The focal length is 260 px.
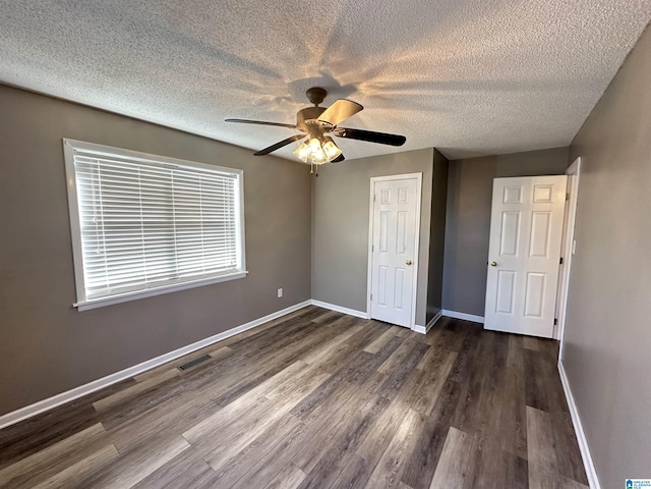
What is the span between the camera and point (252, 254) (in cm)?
352

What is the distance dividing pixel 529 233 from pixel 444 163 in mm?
1379

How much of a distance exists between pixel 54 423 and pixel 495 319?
4.51m

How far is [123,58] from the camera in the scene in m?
1.49

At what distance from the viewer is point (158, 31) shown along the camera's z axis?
1.28 meters

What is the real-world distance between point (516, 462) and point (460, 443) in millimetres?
305

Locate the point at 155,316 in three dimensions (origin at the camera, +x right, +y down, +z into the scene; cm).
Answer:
(-169, 71, 261)

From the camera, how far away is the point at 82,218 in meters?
2.16

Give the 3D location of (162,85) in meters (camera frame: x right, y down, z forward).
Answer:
(-1.11, -1.08, 1.78)

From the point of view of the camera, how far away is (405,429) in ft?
6.14

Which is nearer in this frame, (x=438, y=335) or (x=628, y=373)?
(x=628, y=373)

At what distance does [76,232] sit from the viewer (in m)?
2.11

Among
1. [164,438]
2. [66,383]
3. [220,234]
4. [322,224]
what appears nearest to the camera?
[164,438]

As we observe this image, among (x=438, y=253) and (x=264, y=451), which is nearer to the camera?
(x=264, y=451)

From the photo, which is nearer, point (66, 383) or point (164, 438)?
point (164, 438)

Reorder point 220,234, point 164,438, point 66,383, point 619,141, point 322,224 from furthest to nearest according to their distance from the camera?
1. point 322,224
2. point 220,234
3. point 66,383
4. point 164,438
5. point 619,141

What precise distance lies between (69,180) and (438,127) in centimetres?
319

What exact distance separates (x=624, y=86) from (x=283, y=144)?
204 centimetres

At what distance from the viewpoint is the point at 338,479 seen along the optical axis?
4.96 feet

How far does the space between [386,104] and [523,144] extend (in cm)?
209

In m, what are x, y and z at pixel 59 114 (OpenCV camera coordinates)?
(-2.03, -0.99, 2.01)

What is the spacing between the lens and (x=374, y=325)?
3.68 meters

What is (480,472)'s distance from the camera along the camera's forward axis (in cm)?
155
